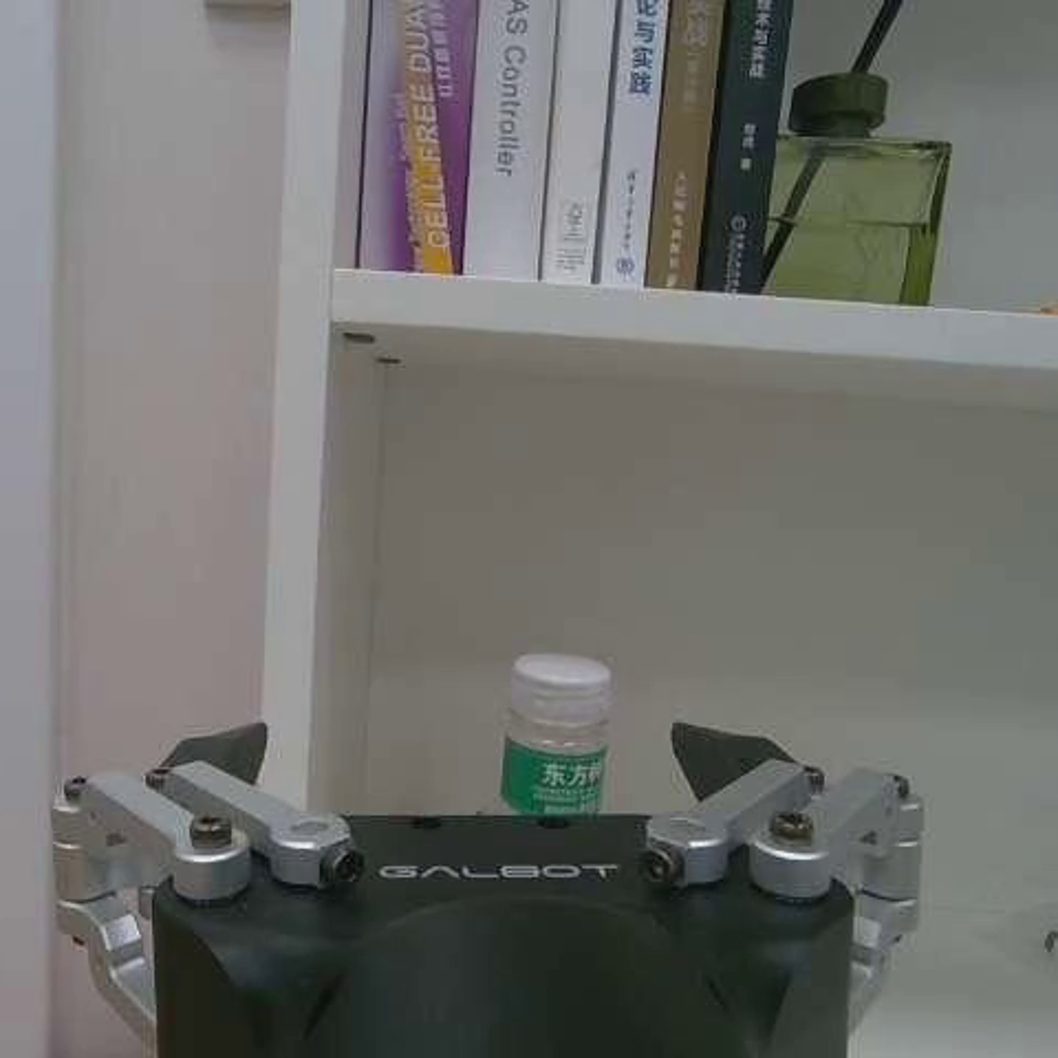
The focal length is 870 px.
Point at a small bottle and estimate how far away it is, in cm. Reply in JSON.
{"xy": [558, 717], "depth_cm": 32.9}
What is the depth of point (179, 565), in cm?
56.2
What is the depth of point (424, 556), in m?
0.546
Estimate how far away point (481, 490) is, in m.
0.540
